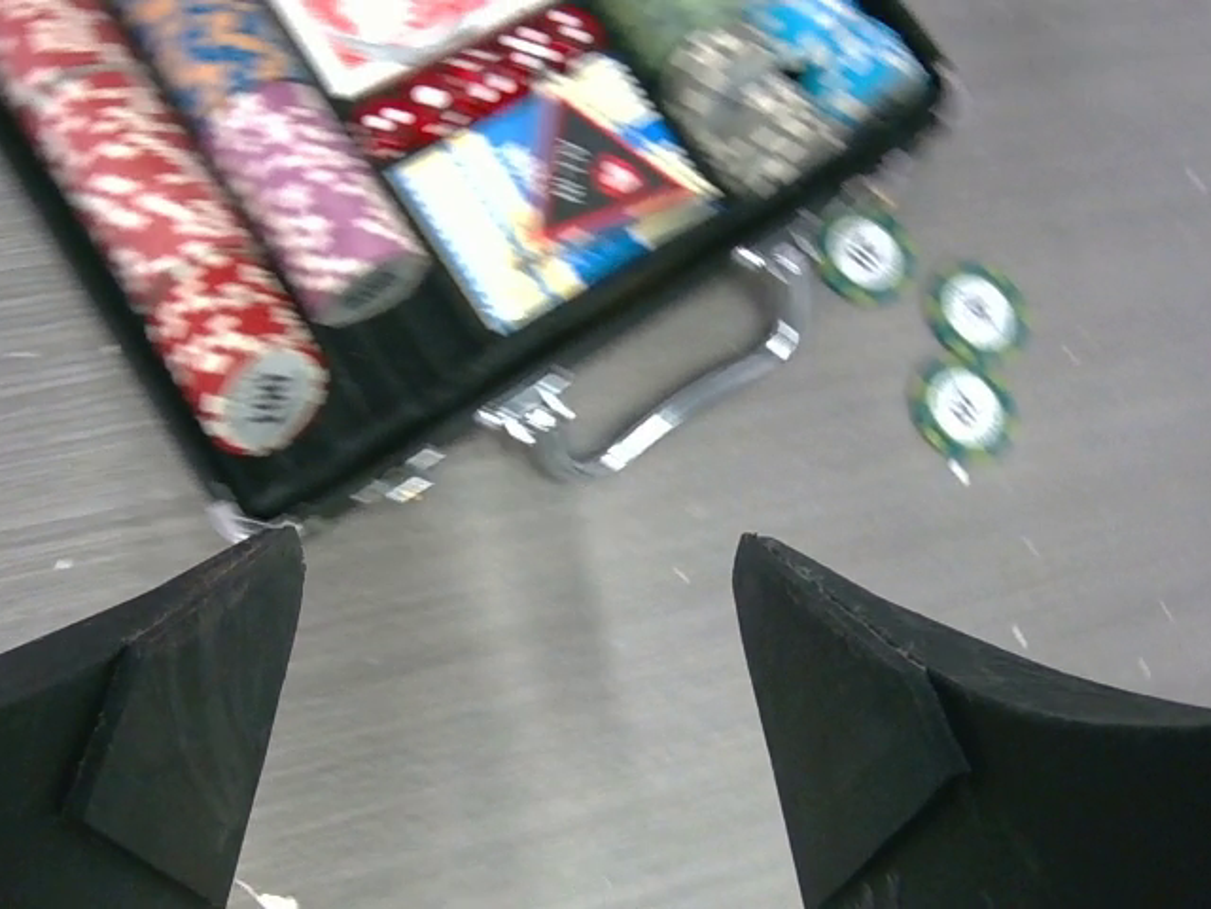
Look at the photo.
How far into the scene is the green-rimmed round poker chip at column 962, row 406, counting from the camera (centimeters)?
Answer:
Depth: 30.5 cm.
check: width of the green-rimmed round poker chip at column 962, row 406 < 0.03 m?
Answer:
No.
